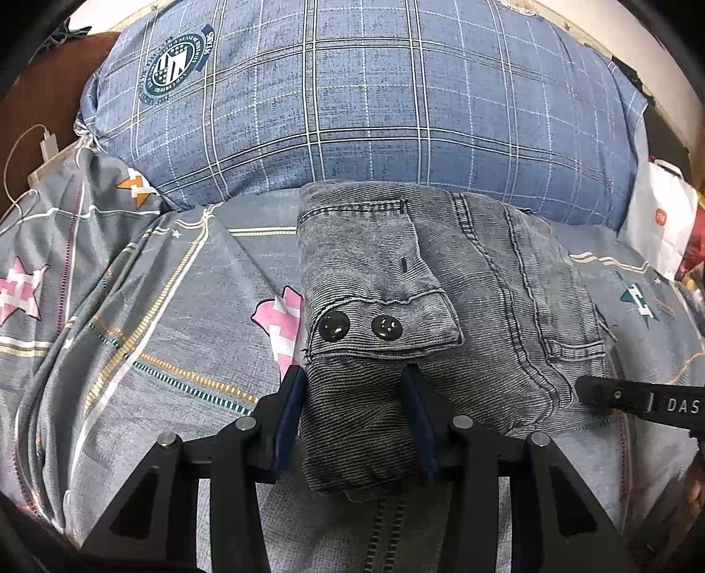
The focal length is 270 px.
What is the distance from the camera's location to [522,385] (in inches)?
4.73

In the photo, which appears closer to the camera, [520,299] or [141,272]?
[520,299]

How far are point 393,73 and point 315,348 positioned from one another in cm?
38.9

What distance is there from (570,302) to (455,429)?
0.536 feet

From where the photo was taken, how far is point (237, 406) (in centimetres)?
14.7

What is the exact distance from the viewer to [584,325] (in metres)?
0.15

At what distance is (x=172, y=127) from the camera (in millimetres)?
292

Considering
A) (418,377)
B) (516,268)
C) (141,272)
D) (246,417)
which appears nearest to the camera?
(246,417)

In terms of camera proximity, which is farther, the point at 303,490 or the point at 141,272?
the point at 141,272

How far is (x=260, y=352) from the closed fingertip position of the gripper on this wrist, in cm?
7.6

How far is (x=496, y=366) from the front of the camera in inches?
4.88

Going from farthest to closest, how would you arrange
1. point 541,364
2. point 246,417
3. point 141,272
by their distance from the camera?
point 141,272 > point 541,364 > point 246,417

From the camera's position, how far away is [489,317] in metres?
0.14

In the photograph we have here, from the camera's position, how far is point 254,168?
348 millimetres

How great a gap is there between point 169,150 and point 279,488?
1.533 feet

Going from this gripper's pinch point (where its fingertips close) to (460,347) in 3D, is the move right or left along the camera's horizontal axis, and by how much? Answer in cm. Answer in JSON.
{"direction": "right", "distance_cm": 5.4}

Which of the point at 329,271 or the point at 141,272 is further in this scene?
the point at 141,272

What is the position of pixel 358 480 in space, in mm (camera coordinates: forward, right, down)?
(93, 3, 72)

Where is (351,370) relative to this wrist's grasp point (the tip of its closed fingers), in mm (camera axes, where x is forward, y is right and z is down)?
(-18, 0, -6)

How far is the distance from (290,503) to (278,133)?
40.8 centimetres

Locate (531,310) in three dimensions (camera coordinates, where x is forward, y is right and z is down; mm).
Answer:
(148, 117, 6)

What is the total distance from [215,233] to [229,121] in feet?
0.62

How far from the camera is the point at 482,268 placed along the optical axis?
0.16 m

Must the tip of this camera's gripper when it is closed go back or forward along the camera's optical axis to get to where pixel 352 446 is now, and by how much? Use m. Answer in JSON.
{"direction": "back", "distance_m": 0.032}

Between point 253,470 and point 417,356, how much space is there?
0.272ft

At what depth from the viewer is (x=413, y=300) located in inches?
5.26

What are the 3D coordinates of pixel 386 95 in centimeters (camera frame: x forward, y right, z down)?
(29.8, 4.9, -29.1)
